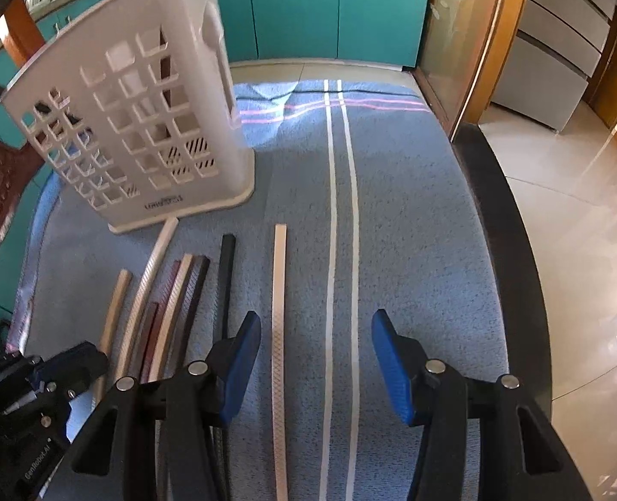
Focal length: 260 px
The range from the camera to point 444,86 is 80 centimeters.
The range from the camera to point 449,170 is 16 centimeters.
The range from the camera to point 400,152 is 17 centimeters.
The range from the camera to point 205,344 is 13 centimeters.
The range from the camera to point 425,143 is 18 centimeters.
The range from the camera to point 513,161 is 81 centimeters.
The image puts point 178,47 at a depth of 8 centimeters.
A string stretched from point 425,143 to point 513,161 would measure 104 centimeters.
